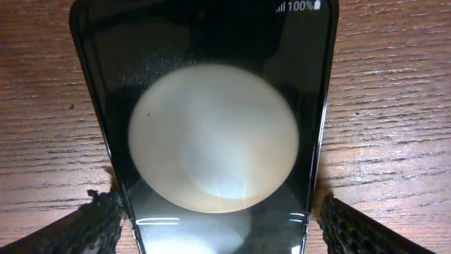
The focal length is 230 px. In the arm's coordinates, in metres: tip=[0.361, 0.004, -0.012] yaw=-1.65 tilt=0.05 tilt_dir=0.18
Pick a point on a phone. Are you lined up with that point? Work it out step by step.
Phone: at (143, 38)
Spot straight below the gripper: (223, 208)
Error right in the image ≈ -0.022 m
Error up in the image ≈ 0.066 m
Image right, in the arm's axes = (cos(yaw), sin(yaw)) = (cos(-1.65), sin(-1.65)) = (-0.079, -0.997)
Image up, in the arm's axes = (-sin(yaw), cos(yaw)) = (0.997, -0.079)
Move = error right × image right + error up × image up = -0.022 × (-0.079, -0.997) + 0.066 × (0.997, -0.079) = (0.068, 0.017) m
Target = tip + move = (0.361, 0.004) + (0.068, 0.017) = (0.429, 0.021) m
Length of the move = √(0.068² + 0.017²) = 0.070 m
Lined up (within 0.02 m)? 0.070 ≥ 0.02, so no
